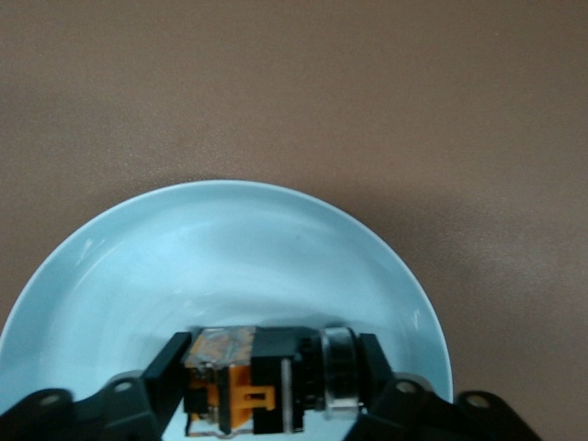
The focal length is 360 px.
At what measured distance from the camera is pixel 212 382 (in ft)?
0.412

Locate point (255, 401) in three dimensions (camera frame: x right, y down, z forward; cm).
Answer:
(-1.5, 6.3, 12.6)

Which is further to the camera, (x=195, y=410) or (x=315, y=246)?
(x=315, y=246)

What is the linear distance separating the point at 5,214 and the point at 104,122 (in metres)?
0.059

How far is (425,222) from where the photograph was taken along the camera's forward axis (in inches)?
6.35

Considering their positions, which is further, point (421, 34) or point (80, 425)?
point (421, 34)

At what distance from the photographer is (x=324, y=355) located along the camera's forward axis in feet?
0.445

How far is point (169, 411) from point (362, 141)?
13.3 cm

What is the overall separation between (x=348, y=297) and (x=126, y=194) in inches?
4.21

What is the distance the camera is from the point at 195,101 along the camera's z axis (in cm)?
15.3

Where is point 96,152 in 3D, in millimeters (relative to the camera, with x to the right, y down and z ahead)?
(-87, -31, 153)

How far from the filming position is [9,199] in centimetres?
15.3

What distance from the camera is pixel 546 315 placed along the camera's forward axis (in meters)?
0.167

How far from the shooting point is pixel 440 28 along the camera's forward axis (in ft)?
0.512

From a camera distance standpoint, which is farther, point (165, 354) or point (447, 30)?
point (447, 30)

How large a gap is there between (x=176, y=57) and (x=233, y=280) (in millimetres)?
99

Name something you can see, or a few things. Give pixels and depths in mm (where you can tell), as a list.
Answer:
- switch (262, 387): 126 mm
- blue plate (276, 248): 153 mm
- silver ring (336, 371)

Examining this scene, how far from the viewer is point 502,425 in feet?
0.304
